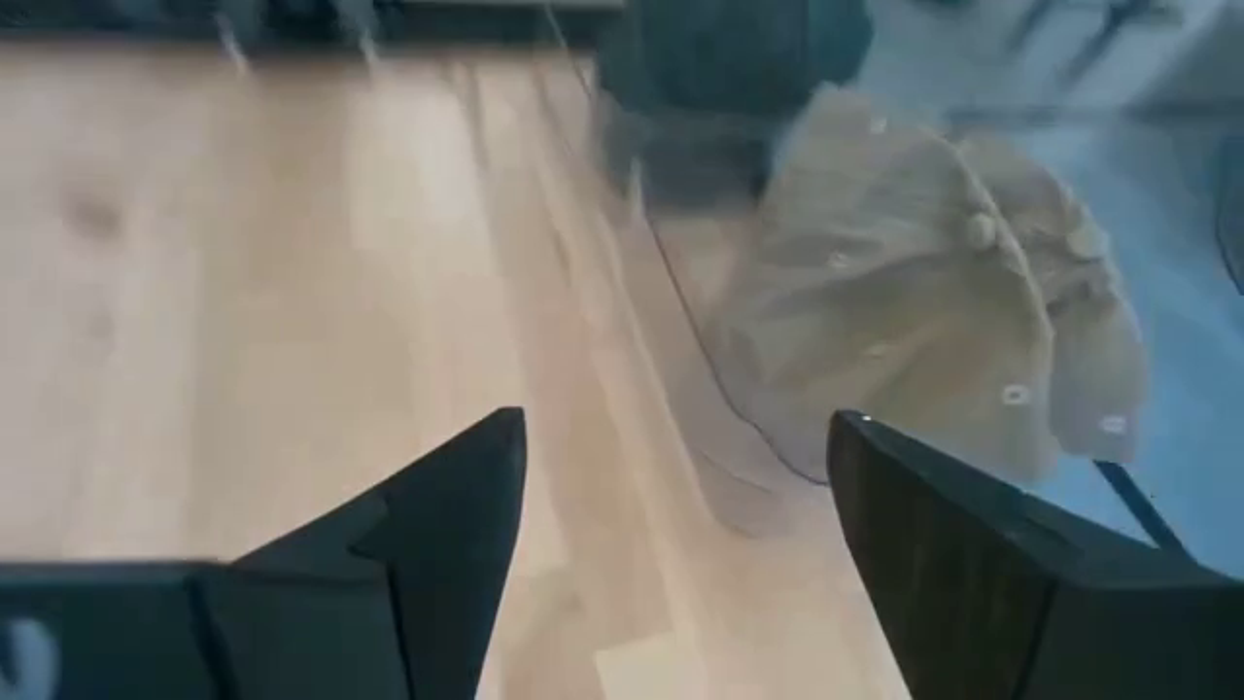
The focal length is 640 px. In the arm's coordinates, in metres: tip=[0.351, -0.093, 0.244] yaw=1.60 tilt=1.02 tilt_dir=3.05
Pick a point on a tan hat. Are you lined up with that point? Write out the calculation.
Tan hat: pixel (932, 319)
Going straight down, the gripper lands at: (542, 692)
Gap right in the image ~ 0.139 m
Gap up in the image ~ 0.118 m
Image right, in the arm's axes = (cos(yaw), sin(yaw)) = (cos(1.60), sin(1.60)) = (-0.029, 1.000)
Image up, in the arm's axes = (-sin(yaw), cos(yaw)) = (-1.000, -0.029)
Move = gap right * image right + gap up * image up = 0.139 * (-0.029, 1.000) + 0.118 * (-1.000, -0.029) = (-0.122, 0.136) m
Goal = tip + move = (0.351, -0.093) + (-0.122, 0.136) = (0.229, 0.043) m
Length of the move = sqrt((-0.122)**2 + 0.136**2) = 0.183 m
Lined up (within 0.02 m)? 0.183 >= 0.02, so no
